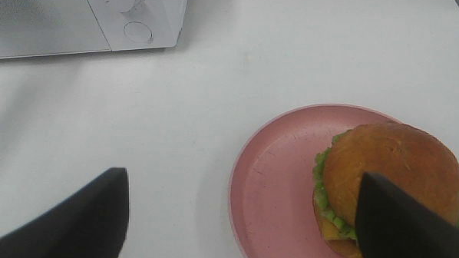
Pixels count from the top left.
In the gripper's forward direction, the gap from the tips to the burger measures 0.13 m.
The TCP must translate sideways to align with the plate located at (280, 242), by 0.03 m right.
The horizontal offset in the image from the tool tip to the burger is 0.11 m right.
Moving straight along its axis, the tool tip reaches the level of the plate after 0.17 m.
